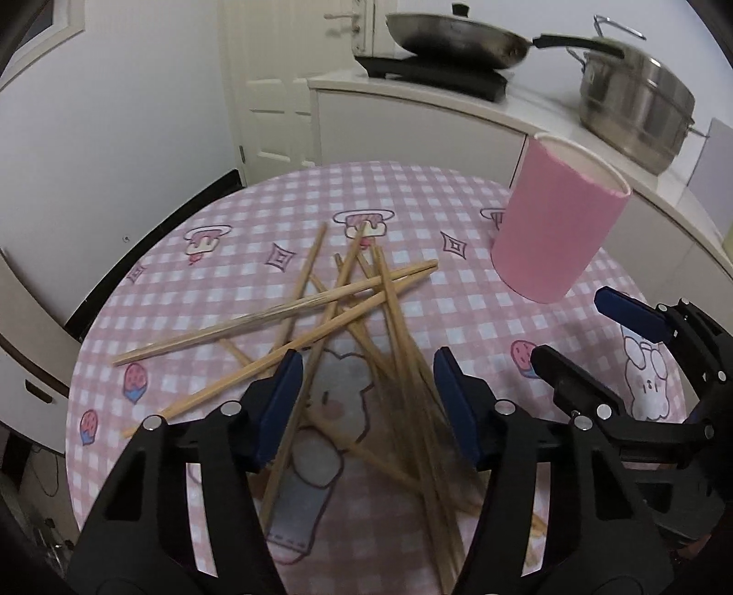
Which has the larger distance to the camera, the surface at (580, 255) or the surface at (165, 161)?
The surface at (165, 161)

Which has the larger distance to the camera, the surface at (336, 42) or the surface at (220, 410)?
The surface at (336, 42)

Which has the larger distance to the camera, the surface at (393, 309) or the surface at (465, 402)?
The surface at (393, 309)

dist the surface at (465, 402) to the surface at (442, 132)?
Roughly 42.6 cm

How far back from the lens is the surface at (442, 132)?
Roughly 39.4 cm

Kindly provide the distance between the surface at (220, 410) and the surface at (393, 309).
Roughly 11.4 cm

